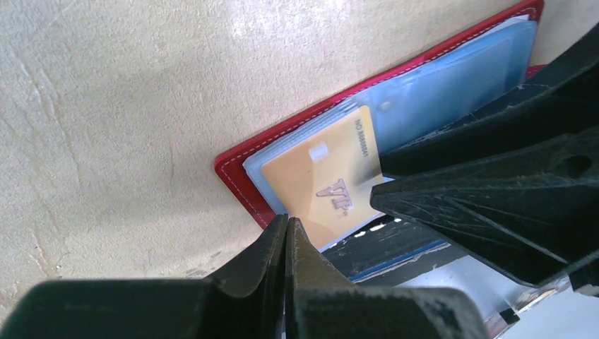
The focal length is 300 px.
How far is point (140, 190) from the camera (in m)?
0.127
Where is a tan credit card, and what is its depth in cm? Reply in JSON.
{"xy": [323, 176], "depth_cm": 15.1}
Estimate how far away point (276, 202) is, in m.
0.153
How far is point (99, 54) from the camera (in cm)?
8.9
